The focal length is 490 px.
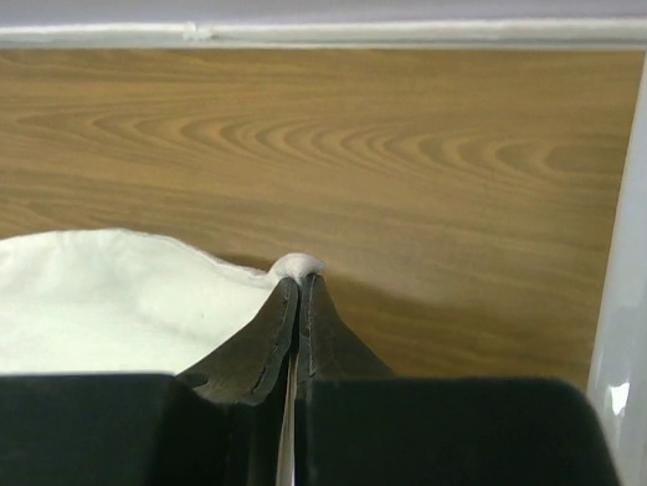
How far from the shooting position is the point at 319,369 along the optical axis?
80 mm

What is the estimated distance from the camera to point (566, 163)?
0.777 feet

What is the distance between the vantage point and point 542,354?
22.4 centimetres

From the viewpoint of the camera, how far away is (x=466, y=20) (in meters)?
0.274

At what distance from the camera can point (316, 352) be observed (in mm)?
88

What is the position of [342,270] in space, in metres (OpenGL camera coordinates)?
(0.010, -0.015, -0.272)

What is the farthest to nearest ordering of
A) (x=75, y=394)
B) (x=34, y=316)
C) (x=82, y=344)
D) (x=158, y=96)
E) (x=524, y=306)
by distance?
(x=158, y=96), (x=34, y=316), (x=82, y=344), (x=524, y=306), (x=75, y=394)

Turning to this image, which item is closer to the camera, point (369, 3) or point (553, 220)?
point (553, 220)

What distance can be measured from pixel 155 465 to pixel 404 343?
228mm

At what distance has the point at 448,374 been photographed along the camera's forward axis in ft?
0.783

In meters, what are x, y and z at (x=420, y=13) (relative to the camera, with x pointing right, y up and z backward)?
(0.057, 0.136, -0.284)

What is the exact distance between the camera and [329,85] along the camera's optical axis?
301mm

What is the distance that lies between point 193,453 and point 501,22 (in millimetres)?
286

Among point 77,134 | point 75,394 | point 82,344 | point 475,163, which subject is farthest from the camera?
point 77,134

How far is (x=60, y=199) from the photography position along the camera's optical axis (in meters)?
0.379

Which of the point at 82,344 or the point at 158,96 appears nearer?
the point at 82,344

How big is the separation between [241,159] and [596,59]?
0.681 ft

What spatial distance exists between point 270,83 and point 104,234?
149mm

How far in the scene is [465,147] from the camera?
0.259 metres

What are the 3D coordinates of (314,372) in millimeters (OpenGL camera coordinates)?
(-1, -20, -79)

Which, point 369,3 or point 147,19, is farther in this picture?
point 147,19

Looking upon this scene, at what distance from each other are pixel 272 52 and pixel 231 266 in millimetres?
147

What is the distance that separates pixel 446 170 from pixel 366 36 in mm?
105
